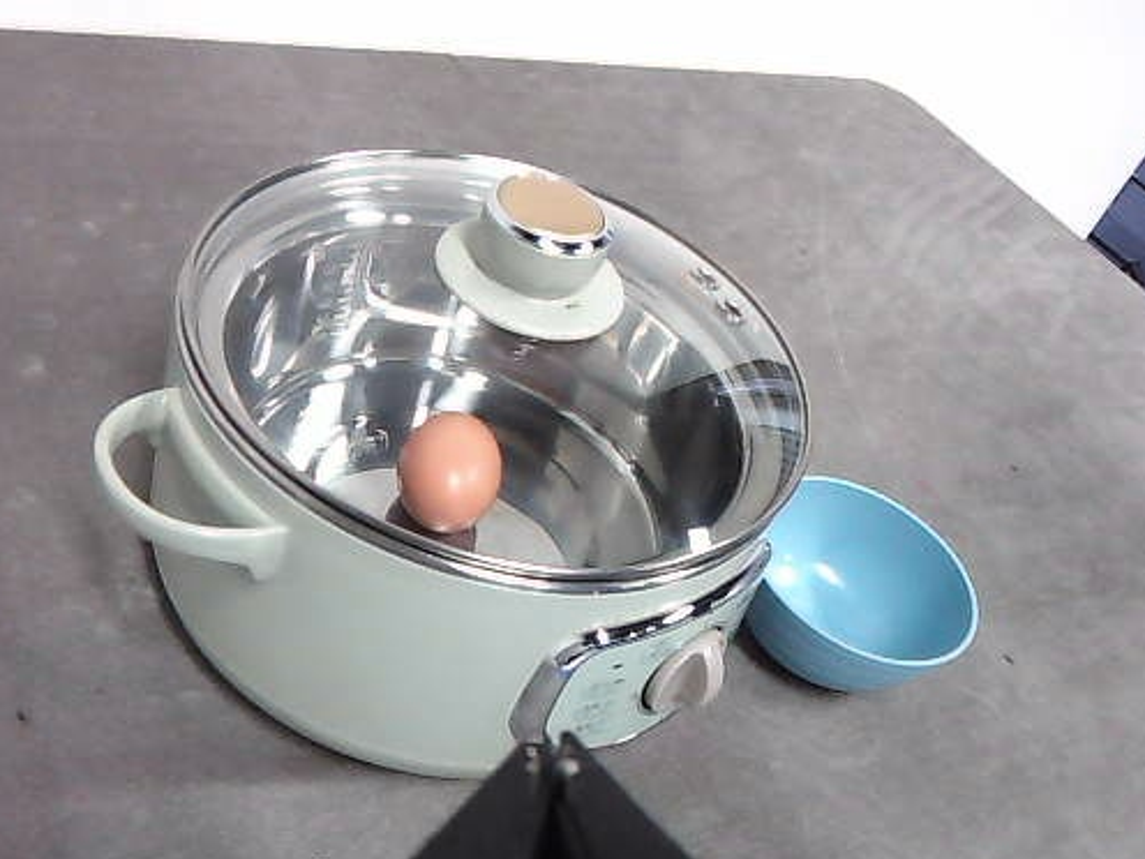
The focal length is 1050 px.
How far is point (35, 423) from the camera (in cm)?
47.9
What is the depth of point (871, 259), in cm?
84.2
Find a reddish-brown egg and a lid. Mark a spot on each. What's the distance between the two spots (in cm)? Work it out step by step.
Reddish-brown egg: pixel (453, 472), depth ≈ 41.6 cm
Lid: pixel (672, 382), depth ≈ 47.4 cm
Gap in the image plane ≈ 10.4 cm
Depth gap = 47.4 - 41.6 = 5.8 cm
Straight-line distance = √(gap in the image plane² + depth gap²) = √(10.4² + 5.8²) = 11.9 cm
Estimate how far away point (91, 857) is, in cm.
35.9
